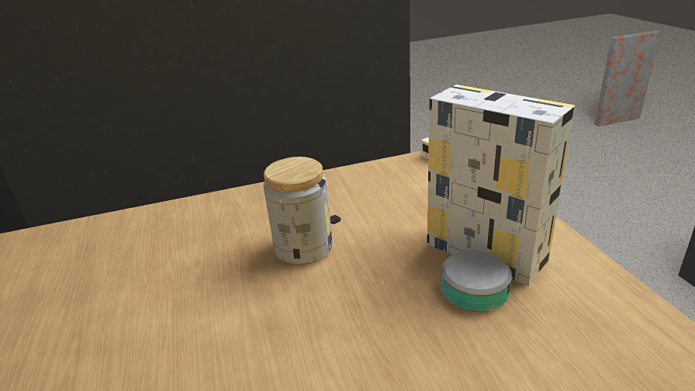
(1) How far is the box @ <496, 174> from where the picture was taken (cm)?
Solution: around 59.3cm
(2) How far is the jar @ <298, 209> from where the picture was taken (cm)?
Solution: around 65.1cm
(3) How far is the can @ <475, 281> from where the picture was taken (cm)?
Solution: around 59.3cm
